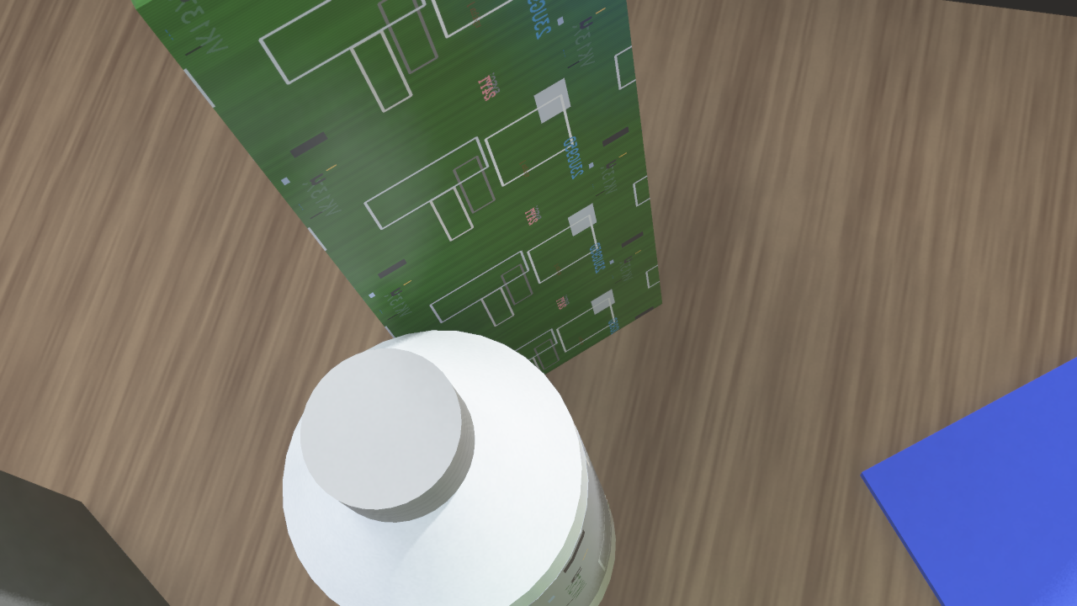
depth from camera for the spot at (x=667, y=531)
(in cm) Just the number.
33.1
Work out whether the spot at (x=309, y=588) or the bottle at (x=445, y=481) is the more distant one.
spot at (x=309, y=588)
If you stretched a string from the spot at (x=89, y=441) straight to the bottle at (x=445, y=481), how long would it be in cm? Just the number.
19.5
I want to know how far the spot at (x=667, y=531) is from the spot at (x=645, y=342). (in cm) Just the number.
5.6
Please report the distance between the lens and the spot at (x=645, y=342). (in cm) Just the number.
35.2
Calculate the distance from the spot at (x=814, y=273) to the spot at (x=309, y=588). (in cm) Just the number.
17.4
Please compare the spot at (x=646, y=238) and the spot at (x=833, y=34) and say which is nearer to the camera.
spot at (x=646, y=238)
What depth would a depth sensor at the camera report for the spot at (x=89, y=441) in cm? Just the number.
36.5
